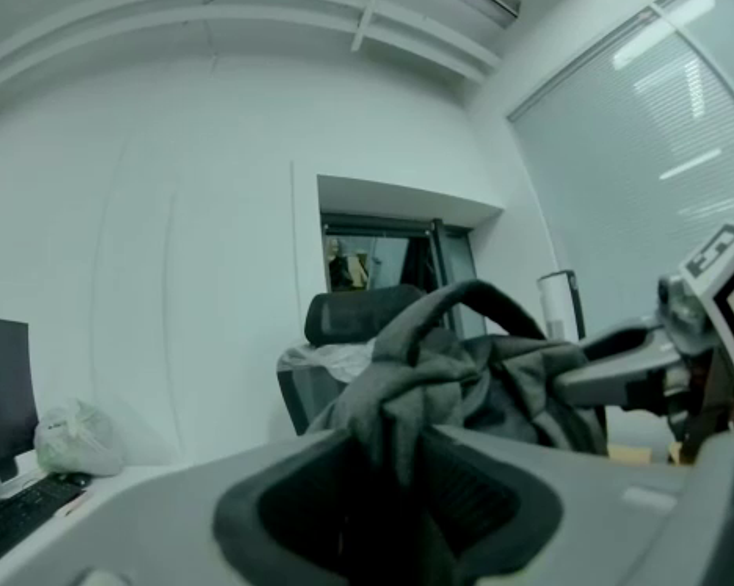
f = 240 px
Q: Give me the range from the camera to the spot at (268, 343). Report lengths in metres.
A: Depth: 0.805 metres.
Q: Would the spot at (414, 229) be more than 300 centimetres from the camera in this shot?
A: no
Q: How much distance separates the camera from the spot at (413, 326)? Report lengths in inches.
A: Approximately 5.1 inches.
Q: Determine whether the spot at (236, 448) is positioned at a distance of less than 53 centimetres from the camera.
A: no
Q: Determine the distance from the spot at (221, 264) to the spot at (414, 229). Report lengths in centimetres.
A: 118.0 centimetres
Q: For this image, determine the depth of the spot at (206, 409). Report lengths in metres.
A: 0.680 metres, roughly.
